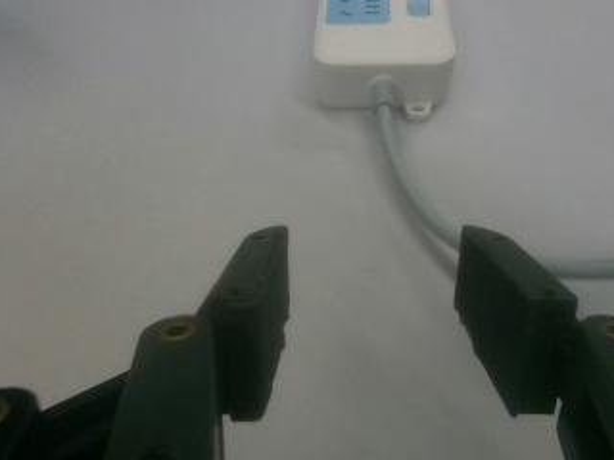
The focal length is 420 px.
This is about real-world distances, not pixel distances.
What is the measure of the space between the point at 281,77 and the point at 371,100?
2.40 inches

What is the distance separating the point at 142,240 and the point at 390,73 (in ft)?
0.462

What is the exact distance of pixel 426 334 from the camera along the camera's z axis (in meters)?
0.155

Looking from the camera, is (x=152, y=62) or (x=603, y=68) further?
(x=152, y=62)

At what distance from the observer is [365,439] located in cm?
13.8

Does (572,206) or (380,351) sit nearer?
(380,351)

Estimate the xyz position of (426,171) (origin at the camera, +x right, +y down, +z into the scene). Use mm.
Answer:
(58, -28, 197)

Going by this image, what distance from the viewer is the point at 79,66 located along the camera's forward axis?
0.271 metres

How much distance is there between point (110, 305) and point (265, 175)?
8.9cm

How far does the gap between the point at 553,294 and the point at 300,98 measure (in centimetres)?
19.1

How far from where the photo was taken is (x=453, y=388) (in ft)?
0.470

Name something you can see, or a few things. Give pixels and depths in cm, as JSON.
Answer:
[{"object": "strip", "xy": [384, 33], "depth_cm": 21.1}]

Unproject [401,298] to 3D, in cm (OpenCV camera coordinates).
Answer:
(3.8, 2.7, 16.4)

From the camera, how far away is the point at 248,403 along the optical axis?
74 mm

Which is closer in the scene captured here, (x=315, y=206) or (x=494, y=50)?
(x=315, y=206)

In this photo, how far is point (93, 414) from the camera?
6.5 cm

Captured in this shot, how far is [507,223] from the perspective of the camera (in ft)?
0.581

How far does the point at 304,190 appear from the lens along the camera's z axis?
19.8 cm
